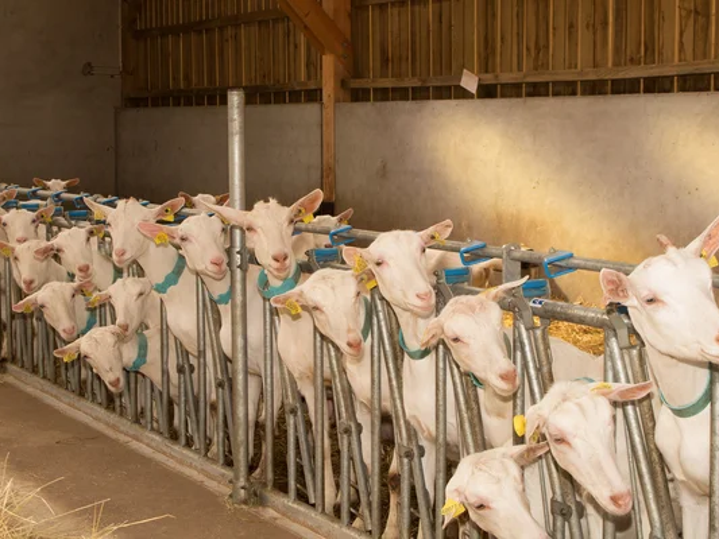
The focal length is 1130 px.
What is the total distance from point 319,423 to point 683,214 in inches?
191

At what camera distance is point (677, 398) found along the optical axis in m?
3.54

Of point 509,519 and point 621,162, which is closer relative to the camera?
point 509,519

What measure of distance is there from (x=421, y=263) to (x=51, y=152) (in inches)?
553

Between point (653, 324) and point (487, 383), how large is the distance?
2.62 feet

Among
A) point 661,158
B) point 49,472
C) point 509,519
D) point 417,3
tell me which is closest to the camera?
point 509,519

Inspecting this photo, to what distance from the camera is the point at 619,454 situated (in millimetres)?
3830

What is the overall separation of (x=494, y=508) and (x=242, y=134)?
7.64 feet

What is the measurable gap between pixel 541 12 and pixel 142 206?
17.0 feet

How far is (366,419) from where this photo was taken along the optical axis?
513 cm

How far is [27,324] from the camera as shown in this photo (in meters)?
7.90

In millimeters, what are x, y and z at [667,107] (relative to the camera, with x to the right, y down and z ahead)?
(2403, -1270, 8855)

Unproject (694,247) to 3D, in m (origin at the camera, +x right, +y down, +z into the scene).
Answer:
(1.01, -0.07, 3.42)

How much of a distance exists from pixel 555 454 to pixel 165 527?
224cm

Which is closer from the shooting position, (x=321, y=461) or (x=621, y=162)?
(x=321, y=461)

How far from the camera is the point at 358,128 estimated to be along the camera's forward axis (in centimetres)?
1259

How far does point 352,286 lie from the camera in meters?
4.73

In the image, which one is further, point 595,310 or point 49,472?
point 49,472

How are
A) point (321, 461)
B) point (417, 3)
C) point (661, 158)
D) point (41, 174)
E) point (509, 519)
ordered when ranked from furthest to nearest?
point (41, 174), point (417, 3), point (661, 158), point (321, 461), point (509, 519)

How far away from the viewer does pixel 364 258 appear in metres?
4.49

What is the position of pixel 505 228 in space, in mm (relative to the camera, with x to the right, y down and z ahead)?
(1364, -385, 10615)

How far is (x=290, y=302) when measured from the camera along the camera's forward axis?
475 centimetres

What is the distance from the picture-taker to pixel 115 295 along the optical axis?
6.26 metres
